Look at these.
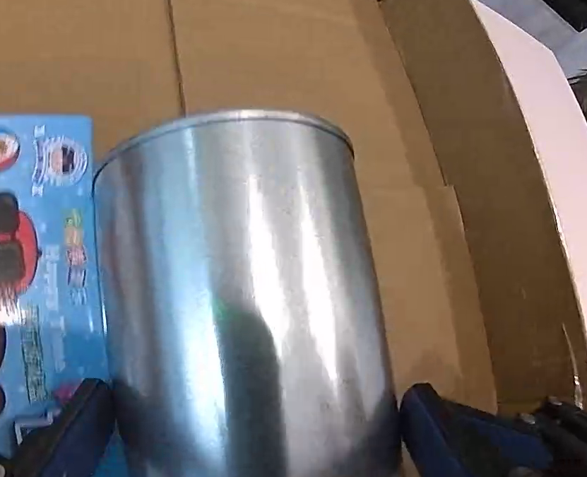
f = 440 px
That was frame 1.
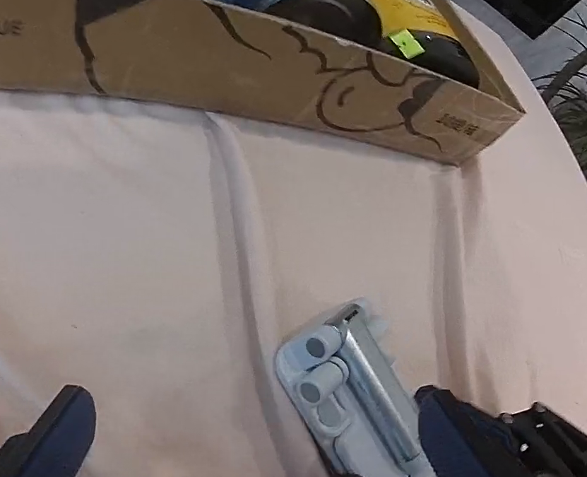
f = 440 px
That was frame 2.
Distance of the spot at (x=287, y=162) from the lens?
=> About 10 inches
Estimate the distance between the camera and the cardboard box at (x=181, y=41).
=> About 7 inches
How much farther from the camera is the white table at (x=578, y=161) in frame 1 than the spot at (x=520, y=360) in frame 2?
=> 10 inches
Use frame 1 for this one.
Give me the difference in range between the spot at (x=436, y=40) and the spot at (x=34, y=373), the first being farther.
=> About 6 inches
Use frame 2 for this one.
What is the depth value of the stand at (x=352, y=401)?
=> About 7 inches
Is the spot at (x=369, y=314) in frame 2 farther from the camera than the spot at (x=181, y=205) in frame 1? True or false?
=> True
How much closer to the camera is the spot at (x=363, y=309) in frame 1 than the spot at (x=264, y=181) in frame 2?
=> 5 inches
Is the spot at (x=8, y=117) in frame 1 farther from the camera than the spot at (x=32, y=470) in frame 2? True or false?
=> True
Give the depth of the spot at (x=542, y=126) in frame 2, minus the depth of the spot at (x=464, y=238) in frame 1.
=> 14 inches
